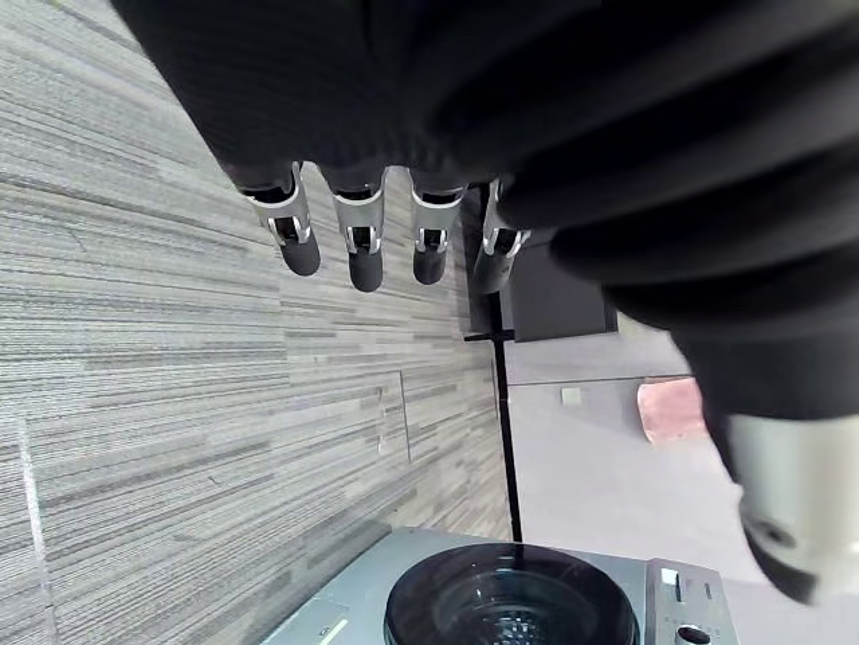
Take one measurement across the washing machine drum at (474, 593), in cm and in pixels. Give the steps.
Real span ≈ 42.6 cm
Edges: (391, 593), (624, 593)
Apparent span = 624 − 391 = 233 px
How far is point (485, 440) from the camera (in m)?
1.885
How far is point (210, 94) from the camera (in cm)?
6.9
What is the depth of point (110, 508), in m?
0.610
